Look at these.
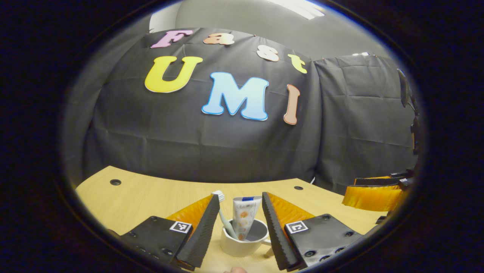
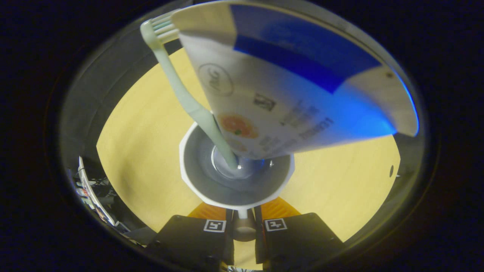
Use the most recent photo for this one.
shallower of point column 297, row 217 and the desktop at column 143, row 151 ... point column 297, row 217
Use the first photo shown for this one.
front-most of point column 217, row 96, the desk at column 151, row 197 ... the desk at column 151, row 197
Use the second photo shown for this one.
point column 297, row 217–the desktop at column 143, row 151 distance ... 328 millimeters
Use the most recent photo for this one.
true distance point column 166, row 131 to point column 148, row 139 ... 62 millimeters
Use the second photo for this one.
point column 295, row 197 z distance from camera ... 199 millimeters
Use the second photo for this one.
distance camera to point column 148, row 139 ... 229 millimeters
